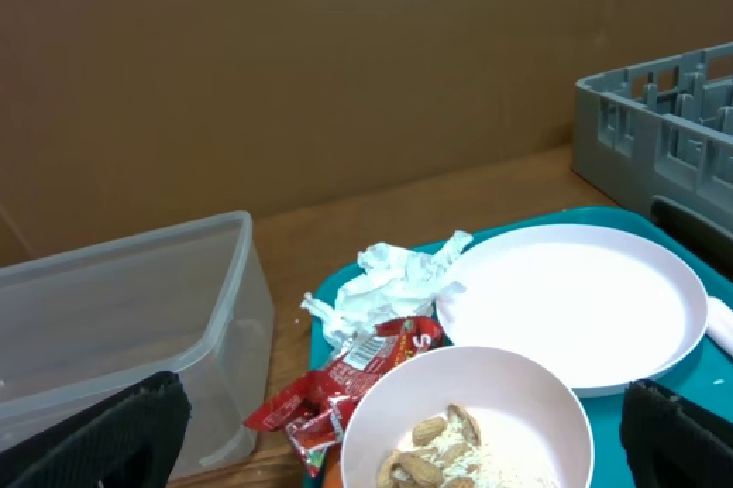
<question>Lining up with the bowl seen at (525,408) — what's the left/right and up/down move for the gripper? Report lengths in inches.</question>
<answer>Right by 2.6 in, down by 5.0 in.</answer>
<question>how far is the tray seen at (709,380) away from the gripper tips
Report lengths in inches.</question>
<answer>About 10.1 in.</answer>
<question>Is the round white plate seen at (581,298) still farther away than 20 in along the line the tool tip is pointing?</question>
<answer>No.</answer>
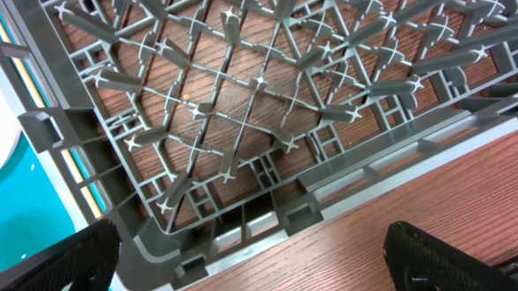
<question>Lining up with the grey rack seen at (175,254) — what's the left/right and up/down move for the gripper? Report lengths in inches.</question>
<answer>Left by 2.6 in, down by 5.1 in.</answer>
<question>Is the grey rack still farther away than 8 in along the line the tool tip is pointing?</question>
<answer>No.</answer>
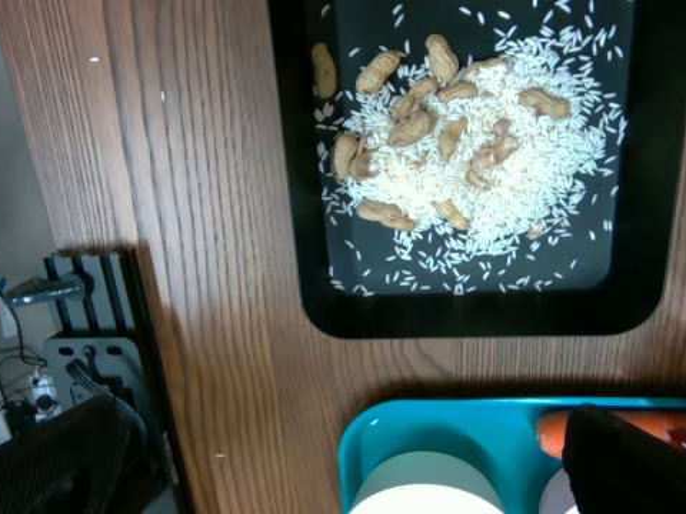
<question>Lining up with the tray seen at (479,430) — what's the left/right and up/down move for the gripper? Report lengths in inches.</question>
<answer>Right by 3.6 in, down by 6.7 in.</answer>
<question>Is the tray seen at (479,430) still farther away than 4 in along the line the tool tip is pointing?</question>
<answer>Yes.</answer>
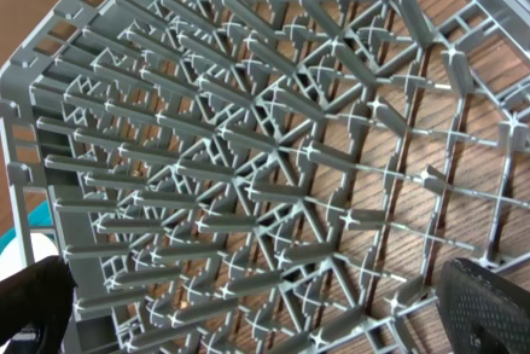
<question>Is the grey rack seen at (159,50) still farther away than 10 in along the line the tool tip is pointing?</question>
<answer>Yes.</answer>
